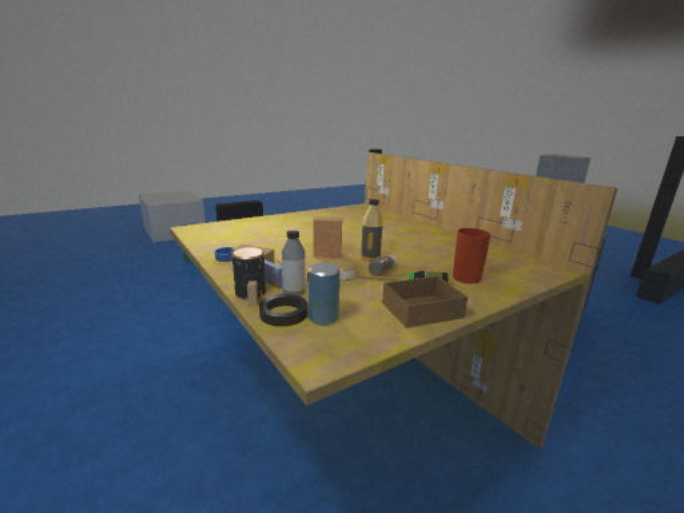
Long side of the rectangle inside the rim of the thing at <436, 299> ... 5.7 inches
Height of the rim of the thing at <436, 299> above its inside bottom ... 2.0 inches
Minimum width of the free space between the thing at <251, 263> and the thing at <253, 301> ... 0.4 inches
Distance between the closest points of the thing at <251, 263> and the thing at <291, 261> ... 1.6 inches
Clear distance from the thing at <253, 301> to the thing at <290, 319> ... 0.8 inches
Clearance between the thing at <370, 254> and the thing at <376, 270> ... 1.6 inches
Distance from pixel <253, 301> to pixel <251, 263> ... 3.4 inches
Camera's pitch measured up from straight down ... 69°
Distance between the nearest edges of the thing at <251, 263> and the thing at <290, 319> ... 1.8 inches
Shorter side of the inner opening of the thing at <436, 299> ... 4.5 inches
